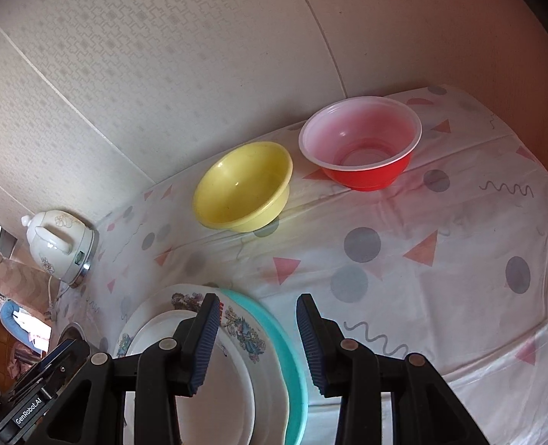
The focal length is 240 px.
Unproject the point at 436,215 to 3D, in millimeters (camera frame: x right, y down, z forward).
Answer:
(141, -9, 168)

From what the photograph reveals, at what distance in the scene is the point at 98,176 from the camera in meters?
0.383

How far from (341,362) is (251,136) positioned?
0.376 m

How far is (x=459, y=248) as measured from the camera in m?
0.145

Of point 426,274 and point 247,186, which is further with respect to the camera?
point 247,186

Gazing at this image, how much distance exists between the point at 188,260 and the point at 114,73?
31.2 centimetres

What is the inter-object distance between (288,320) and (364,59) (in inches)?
14.84

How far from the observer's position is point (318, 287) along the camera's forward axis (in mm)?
183

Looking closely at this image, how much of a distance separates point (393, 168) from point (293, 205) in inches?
4.32

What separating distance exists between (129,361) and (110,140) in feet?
1.361

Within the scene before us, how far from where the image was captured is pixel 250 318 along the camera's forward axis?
150mm

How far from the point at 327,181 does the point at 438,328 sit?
177 millimetres

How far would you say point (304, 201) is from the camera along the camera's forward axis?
0.241 metres

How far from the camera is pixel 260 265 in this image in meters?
0.218

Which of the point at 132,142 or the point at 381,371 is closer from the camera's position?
the point at 381,371

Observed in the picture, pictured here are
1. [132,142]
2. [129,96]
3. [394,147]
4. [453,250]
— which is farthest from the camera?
[132,142]

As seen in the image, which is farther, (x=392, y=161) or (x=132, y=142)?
(x=132, y=142)

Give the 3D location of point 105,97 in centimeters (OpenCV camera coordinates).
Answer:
(-26.7, -21.1, 26.9)

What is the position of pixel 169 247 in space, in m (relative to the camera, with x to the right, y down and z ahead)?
(-0.139, 0.033, 0.293)

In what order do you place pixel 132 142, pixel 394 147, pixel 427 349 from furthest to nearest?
pixel 132 142
pixel 394 147
pixel 427 349

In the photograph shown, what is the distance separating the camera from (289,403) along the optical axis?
108 millimetres

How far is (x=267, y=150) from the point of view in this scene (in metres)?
0.256

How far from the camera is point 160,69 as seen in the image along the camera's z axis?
0.868 ft
